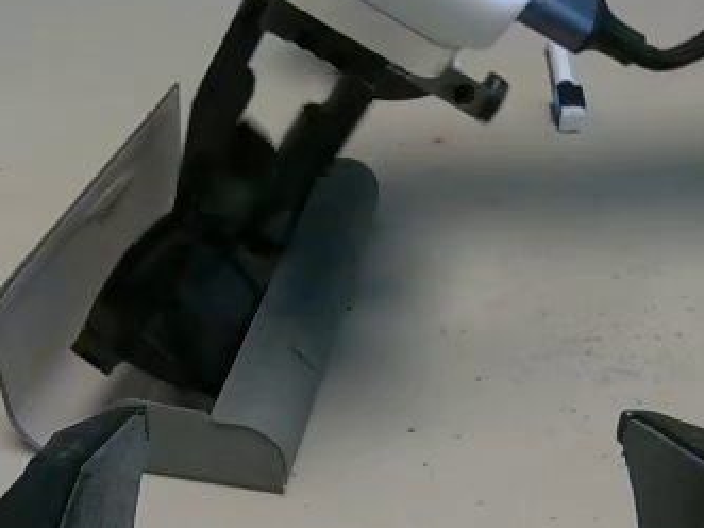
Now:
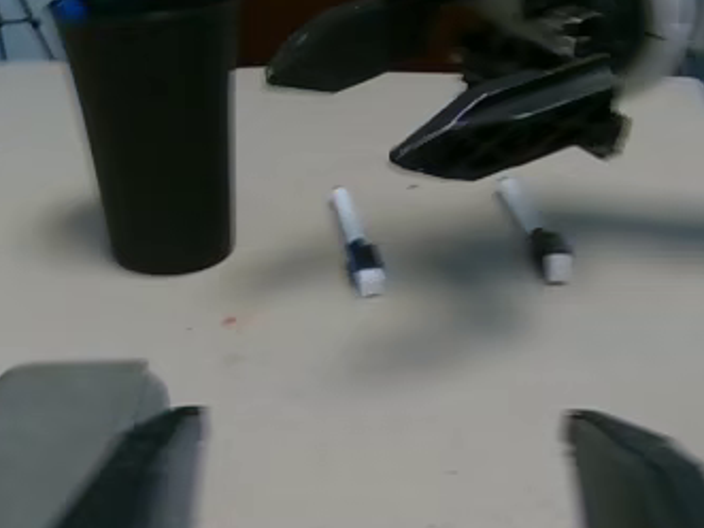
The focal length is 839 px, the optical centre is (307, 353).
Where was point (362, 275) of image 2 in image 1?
[564, 112]
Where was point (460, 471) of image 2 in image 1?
[623, 277]
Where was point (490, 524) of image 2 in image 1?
[640, 318]
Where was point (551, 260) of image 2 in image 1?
out of view
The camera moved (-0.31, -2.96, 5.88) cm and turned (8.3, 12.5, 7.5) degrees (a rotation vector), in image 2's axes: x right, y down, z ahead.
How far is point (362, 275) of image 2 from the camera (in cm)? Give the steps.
Same point in image 1: (564, 112)
Lens distortion: small
With the camera's turn undone = (564, 112) rotated by (-8.3, -12.5, -7.5) degrees = (346, 228)
Parallax in y = 228 − 275 = -47 px
Pixels from centre = 228 − 353 = -125 px
Depth = (focal length × move down − pixels from centre × move ahead) ÷ parallax = (839 × (-2.96) − (-125) × 5.88) ÷ (-47) = (-2483.44 − (-735)) ÷ (-47) = -1748.44 ÷ (-47) = 37.2 cm
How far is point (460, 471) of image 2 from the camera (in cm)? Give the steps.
Same point in image 1: (623, 277)
Lens distortion: small
With the camera's turn undone = (623, 277) rotated by (-8.3, -12.5, -7.5) degrees = (422, 373)
Parallax in y = 373 − 471 = -98 px
Pixels from centre = 373 − 353 = 20 px
Depth = (focal length × move down − pixels from centre × move ahead) ÷ parallax = (839 × (-2.96) − 20 × 5.88) ÷ (-98) = (-2483.44 − 117.6) ÷ (-98) = -2601.04 ÷ (-98) = 26.5 cm
